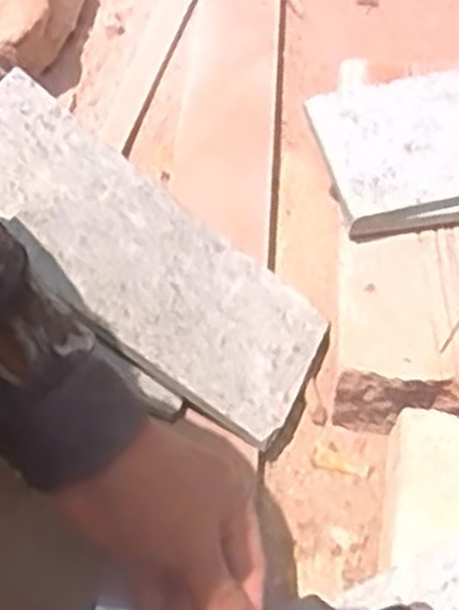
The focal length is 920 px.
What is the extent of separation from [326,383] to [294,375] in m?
0.03

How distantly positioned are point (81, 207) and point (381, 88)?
0.685 ft

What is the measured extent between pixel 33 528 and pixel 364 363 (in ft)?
0.69

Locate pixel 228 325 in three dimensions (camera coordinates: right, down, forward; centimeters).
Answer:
(-0.1, 1.2, 56.0)

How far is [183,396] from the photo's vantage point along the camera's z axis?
546 mm

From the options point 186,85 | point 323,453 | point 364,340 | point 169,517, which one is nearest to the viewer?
point 169,517

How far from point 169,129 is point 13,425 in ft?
1.08

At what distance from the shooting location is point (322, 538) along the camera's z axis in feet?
1.80

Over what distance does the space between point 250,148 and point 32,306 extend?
315 mm

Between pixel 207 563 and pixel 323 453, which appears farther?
pixel 323 453

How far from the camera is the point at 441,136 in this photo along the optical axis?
56.6 centimetres

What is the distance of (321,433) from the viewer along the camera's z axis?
0.58m

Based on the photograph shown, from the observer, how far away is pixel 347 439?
1.908ft

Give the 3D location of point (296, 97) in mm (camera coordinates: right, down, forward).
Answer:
(52, -163, 710)

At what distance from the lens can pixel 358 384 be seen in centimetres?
52.7

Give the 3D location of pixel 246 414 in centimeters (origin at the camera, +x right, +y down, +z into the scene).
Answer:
(1.0, 6.4, 54.8)

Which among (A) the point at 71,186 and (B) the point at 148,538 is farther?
(A) the point at 71,186

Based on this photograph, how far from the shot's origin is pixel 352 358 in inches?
20.48

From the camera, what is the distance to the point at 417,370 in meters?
0.52

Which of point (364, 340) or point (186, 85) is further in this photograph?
point (186, 85)

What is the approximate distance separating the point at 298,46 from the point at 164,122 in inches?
5.43

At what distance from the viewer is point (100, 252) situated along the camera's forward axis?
535 millimetres

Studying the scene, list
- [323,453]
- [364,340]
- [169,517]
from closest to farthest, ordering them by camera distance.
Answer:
1. [169,517]
2. [364,340]
3. [323,453]
